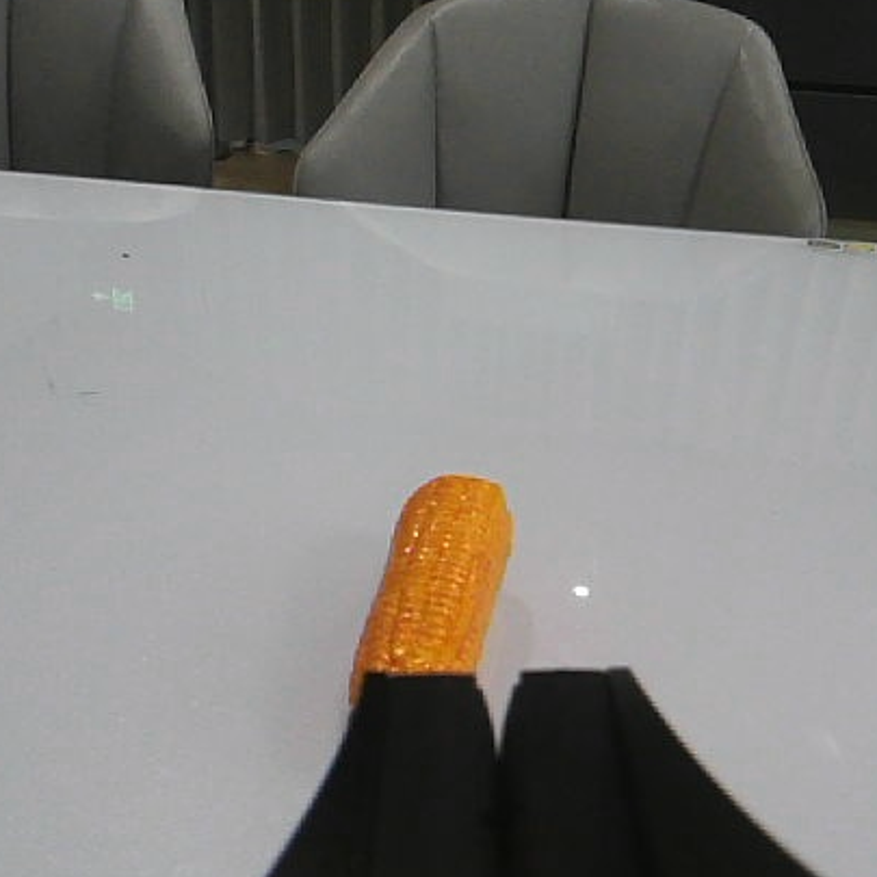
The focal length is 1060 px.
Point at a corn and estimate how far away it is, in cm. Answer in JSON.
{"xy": [453, 540], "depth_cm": 37.7}
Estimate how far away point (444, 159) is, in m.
1.016
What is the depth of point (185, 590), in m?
0.413
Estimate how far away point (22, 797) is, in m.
0.320
